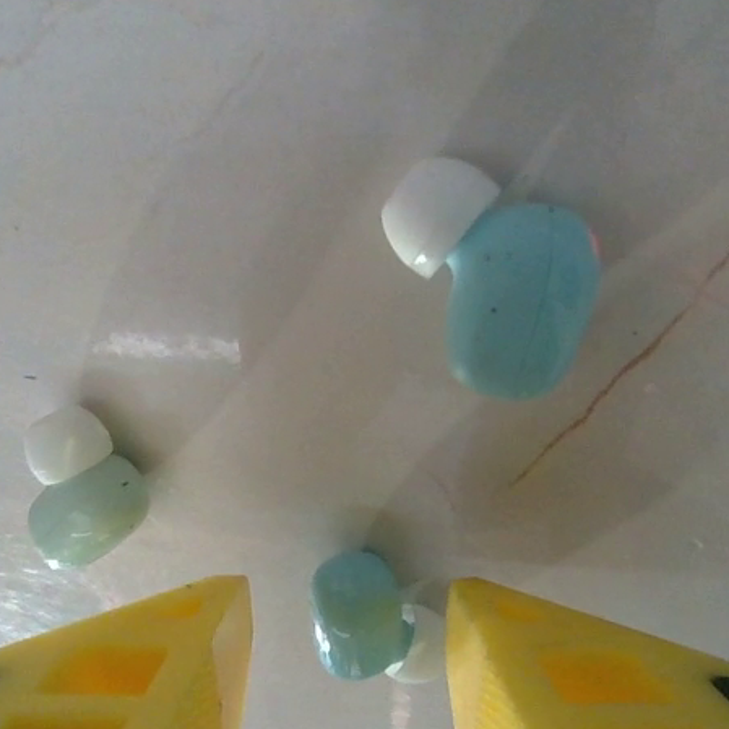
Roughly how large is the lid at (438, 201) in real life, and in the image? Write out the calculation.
Physical size ≈ 1.2 cm
Edges: (396, 252), (470, 164)
Size in the image = √((470 − 396)² + (252 − 164)²) = 115 px
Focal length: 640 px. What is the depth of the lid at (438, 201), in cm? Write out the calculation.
Distance = focal length × physical size / size in the image = 640 × 1.2 / 115 = 6.7 cm
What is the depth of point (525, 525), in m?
0.09
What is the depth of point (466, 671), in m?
0.08
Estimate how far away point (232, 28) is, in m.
0.07
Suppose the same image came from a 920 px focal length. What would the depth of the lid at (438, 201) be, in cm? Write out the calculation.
Distance = focal length × physical size / size in the image = 920 × 1.2 / 115 = 9.6 cm
